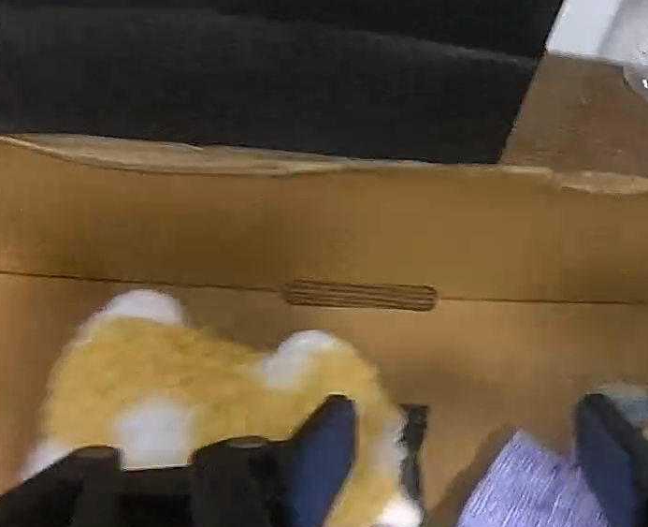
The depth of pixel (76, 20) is 27.0 centimeters.
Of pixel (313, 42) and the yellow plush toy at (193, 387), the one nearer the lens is the yellow plush toy at (193, 387).
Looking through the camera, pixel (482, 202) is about 23.1 centimeters away.
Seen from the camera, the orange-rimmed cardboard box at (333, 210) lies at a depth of 23.3 centimeters.
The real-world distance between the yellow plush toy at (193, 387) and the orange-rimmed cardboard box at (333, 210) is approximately 8.2 centimeters.
